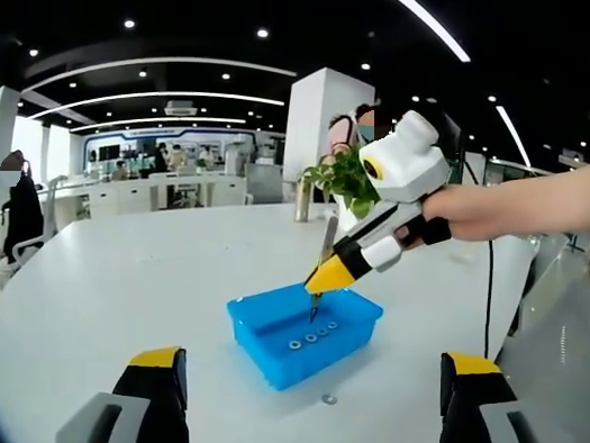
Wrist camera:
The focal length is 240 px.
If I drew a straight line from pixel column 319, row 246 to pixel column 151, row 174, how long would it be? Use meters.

4.873 meters

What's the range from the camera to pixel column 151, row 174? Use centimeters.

426.7 centimeters

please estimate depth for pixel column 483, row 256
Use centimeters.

65.8 centimeters

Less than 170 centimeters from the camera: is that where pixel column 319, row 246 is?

Yes

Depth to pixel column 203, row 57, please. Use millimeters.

2739 millimeters

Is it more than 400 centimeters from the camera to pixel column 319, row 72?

No

